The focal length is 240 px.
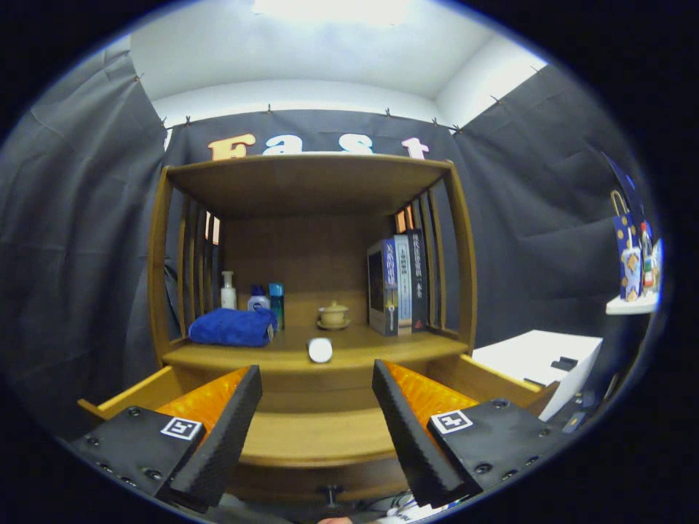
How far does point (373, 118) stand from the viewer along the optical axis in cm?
123.3

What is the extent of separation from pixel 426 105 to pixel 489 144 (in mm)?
956

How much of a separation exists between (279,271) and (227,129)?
1128 millimetres

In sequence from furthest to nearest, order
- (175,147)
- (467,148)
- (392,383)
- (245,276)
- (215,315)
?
(467,148), (175,147), (245,276), (215,315), (392,383)

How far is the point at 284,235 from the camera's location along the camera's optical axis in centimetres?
71.9

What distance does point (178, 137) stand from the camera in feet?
3.332

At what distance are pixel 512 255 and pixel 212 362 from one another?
56.62 inches

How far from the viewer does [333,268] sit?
2.375ft

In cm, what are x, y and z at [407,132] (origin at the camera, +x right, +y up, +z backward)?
(39.6, 92.5, -126.1)

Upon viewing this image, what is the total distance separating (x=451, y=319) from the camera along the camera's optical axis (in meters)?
1.194

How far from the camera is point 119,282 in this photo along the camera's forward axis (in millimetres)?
634

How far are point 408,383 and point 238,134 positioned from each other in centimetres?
148.7

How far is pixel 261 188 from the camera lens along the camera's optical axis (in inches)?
18.81

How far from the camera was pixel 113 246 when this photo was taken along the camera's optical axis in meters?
0.611

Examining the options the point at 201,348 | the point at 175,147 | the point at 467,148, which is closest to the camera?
the point at 201,348

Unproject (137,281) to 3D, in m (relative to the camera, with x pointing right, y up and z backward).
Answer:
(-0.967, -0.092, -0.777)

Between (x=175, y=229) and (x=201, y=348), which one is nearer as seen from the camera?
(x=201, y=348)

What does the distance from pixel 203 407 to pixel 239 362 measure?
0.312m

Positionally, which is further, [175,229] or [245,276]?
[175,229]

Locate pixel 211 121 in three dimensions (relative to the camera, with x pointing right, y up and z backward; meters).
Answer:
(-0.820, 1.058, -1.065)

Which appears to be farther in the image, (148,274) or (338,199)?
(338,199)

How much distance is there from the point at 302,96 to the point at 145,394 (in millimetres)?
1939

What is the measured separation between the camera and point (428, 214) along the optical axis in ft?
1.846
